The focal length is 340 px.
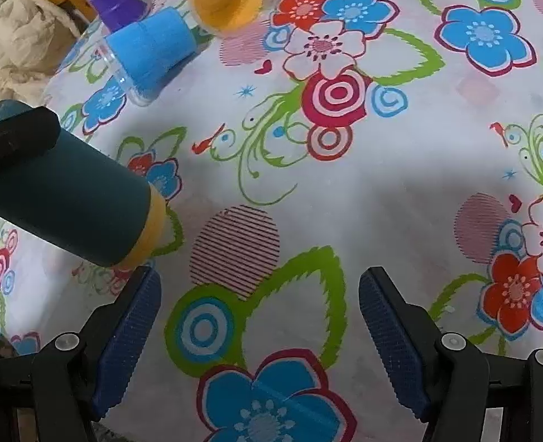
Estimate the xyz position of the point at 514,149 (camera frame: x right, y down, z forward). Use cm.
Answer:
(14.1, -3.7, 16.0)

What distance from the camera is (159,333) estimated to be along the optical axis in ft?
0.648

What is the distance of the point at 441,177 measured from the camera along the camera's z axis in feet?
0.565

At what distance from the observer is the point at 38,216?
0.406ft

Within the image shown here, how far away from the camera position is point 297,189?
0.203m

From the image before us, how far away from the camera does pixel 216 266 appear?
20.2 centimetres

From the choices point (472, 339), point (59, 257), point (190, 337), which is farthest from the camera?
point (59, 257)

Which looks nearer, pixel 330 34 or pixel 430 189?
pixel 430 189

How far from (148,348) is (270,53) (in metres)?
0.240

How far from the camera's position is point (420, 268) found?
0.160m

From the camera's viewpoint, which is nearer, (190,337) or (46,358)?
(46,358)

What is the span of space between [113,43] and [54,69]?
25.58 inches

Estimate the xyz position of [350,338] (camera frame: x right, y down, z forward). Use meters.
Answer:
(0.039, 0.059, 0.160)

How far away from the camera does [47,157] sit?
11.8cm

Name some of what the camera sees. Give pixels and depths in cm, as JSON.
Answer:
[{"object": "flowered tablecloth", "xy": [373, 159], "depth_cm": 19.2}]

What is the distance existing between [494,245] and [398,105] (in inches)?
4.11

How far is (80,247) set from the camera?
14.4cm

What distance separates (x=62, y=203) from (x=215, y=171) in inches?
4.70
